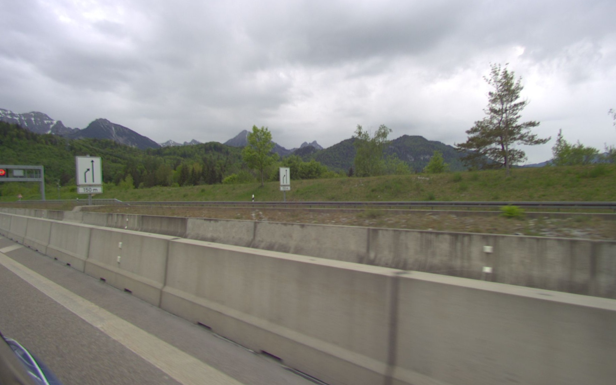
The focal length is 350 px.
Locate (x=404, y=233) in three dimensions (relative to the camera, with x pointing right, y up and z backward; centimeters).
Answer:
(178, -74, -640)

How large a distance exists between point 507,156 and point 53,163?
3179cm

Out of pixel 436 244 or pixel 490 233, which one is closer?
pixel 490 233

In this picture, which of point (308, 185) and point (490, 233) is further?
point (308, 185)

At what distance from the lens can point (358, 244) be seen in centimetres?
705

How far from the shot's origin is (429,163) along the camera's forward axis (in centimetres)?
3227

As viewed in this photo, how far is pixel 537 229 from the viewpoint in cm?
545

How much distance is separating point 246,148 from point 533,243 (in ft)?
121

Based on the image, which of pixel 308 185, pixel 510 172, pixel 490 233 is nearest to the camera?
pixel 490 233

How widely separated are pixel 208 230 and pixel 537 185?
69.0 feet

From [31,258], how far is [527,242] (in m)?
11.1

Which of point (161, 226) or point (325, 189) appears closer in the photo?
point (161, 226)

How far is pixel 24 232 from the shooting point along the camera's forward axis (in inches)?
479

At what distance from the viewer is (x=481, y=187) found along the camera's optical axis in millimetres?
24022

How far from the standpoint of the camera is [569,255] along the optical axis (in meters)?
4.74

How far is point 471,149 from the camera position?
31205 mm

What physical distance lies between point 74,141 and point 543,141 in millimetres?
32604

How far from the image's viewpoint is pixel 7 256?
9.47 metres

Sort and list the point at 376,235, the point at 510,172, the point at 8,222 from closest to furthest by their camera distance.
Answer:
the point at 376,235 < the point at 8,222 < the point at 510,172

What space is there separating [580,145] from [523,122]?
4.46 m

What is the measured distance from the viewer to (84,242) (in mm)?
7392

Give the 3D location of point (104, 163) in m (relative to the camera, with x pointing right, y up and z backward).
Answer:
(-13.18, 1.84, -22.84)

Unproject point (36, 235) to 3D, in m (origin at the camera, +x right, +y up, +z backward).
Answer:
(-8.30, -1.27, -10.80)
